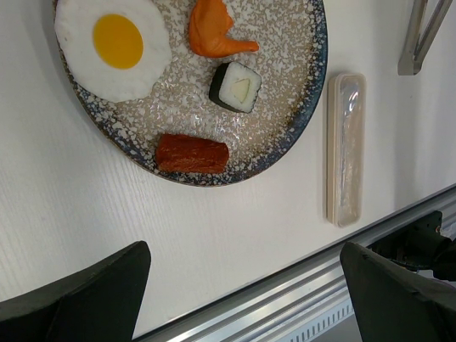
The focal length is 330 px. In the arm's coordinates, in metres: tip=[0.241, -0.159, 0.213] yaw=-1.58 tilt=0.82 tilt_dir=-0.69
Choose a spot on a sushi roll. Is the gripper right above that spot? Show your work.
Sushi roll: pixel (236, 84)
Spot straight below the gripper: (131, 180)
Error right in the image ≈ 0.097 m
Error up in the image ≈ 0.089 m
Image right, in the arm's axes = (cos(yaw), sin(yaw)) = (cos(-1.58), sin(-1.58)) = (-0.009, -1.000)
Image up, in the arm's axes = (-sin(yaw), cos(yaw)) = (1.000, -0.009)
Move = error right × image right + error up × image up = 0.097 × (-0.009, -1.000) + 0.089 × (1.000, -0.009) = (0.088, -0.098) m
New position = tip + move = (0.241, -0.159) + (0.088, -0.098) = (0.329, -0.257) m
Distance to move = √(0.088² + (-0.098)²) = 0.132 m
Lined up (within 0.02 m)? 0.132 ≥ 0.02, so no
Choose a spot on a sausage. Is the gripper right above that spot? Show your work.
Sausage: pixel (181, 153)
Spot straight below the gripper: (131, 180)
Error right in the image ≈ 0.041 m
Error up in the image ≈ 0.025 m
Image right, in the arm's axes = (cos(yaw), sin(yaw)) = (cos(-1.58), sin(-1.58)) = (-0.009, -1.000)
Image up, in the arm's axes = (-sin(yaw), cos(yaw)) = (1.000, -0.009)
Move = error right × image right + error up × image up = 0.041 × (-0.009, -1.000) + 0.025 × (1.000, -0.009) = (0.025, -0.041) m
New position = tip + move = (0.241, -0.159) + (0.025, -0.041) = (0.266, -0.200) m
Distance to move = √(0.025² + (-0.041)²) = 0.048 m
Lined up (within 0.02 m)? 0.048 ≥ 0.02, so no
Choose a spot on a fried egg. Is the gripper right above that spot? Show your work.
Fried egg: pixel (113, 42)
Spot straight below the gripper: (131, 180)
Error right in the image ≈ -0.010 m
Error up in the image ≈ 0.115 m
Image right, in the arm's axes = (cos(yaw), sin(yaw)) = (cos(-1.58), sin(-1.58)) = (-0.009, -1.000)
Image up, in the arm's axes = (-sin(yaw), cos(yaw)) = (1.000, -0.009)
Move = error right × image right + error up × image up = -0.010 × (-0.009, -1.000) + 0.115 × (1.000, -0.009) = (0.115, 0.009) m
New position = tip + move = (0.241, -0.159) + (0.115, 0.009) = (0.356, -0.150) m
Distance to move = √(0.115² + 0.009²) = 0.115 m
Lined up (within 0.02 m)? 0.115 ≥ 0.02, so no
